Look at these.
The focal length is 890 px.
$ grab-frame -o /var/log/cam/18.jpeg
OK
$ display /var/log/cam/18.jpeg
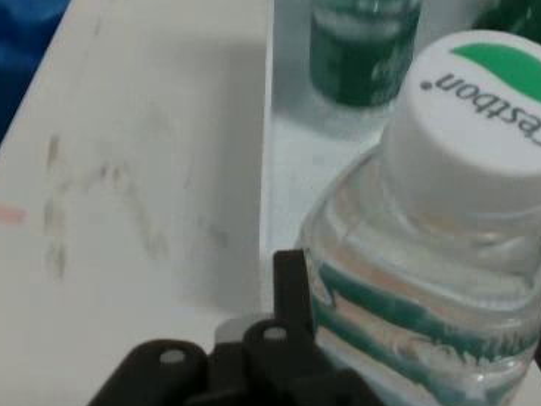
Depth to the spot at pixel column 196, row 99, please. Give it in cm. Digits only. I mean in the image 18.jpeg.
58.0
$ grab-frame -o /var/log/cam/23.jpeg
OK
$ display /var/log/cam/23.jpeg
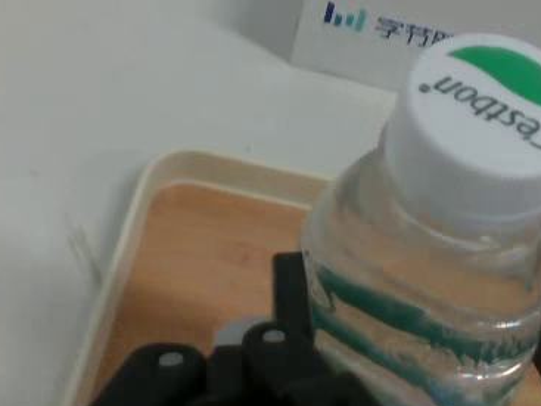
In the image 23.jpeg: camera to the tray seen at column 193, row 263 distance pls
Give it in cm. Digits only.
35.9
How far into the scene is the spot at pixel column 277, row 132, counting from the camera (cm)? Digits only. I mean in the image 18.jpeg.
56.0
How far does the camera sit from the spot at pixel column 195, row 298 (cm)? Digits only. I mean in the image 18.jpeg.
49.9
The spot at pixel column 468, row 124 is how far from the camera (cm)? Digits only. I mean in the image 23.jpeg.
14.2
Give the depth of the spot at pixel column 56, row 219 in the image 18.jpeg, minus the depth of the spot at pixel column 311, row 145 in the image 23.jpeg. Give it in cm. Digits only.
12.7
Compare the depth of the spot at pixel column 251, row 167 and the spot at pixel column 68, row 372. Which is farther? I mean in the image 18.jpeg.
spot at pixel column 251, row 167
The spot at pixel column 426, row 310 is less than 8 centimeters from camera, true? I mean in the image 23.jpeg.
no
